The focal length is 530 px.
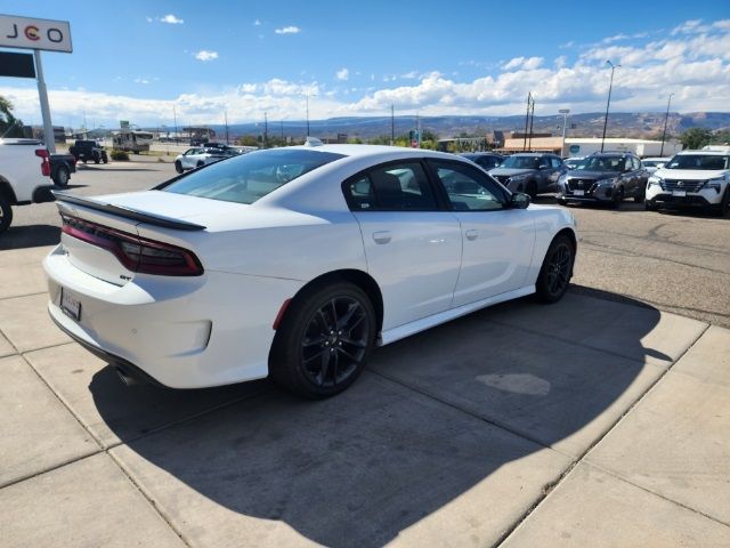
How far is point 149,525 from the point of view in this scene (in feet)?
7.46

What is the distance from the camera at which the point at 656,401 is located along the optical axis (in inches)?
137

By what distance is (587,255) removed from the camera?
8.16 metres

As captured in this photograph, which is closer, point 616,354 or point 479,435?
point 479,435

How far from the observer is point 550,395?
353 cm

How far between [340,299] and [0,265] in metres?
5.47

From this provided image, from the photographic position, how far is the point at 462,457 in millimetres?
2824

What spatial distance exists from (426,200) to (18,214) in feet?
34.1

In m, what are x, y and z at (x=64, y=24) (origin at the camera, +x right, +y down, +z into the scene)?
(-17.39, -14.42, 30.78)

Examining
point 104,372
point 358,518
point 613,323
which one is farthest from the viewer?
point 613,323

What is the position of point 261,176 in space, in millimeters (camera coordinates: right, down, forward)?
(-692, -654, 3564)

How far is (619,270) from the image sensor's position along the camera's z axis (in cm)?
716

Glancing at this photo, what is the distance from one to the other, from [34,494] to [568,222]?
4.94 metres

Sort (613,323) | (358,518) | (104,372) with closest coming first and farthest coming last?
(358,518)
(104,372)
(613,323)

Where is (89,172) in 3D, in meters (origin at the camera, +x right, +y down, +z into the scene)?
(-15.12, -5.54, 29.20)

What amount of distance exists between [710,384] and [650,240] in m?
6.66

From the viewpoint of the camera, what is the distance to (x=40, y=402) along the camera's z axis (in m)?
3.25

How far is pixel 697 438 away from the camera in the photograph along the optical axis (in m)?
3.06

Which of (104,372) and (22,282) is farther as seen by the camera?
(22,282)

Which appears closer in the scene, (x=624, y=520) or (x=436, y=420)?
(x=624, y=520)

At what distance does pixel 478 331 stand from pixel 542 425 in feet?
5.06

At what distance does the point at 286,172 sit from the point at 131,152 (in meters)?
72.9

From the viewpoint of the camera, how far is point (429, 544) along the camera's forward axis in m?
2.21
